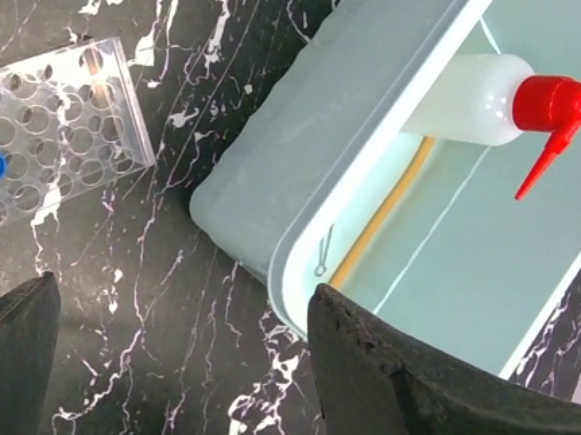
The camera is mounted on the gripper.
which is nearer, the spot at column 356, row 66 or the spot at column 558, row 274

The spot at column 356, row 66 is in front.

The spot at column 167, row 306 is less than 27 cm from camera, true?

No

how far away is the spot at column 535, row 115 from the camera in this shot
(Unit: cm)

I'd say 37.4 cm.

In this picture, how far from the camera is the spot at column 558, row 395, in cm?

About 79.2 cm.

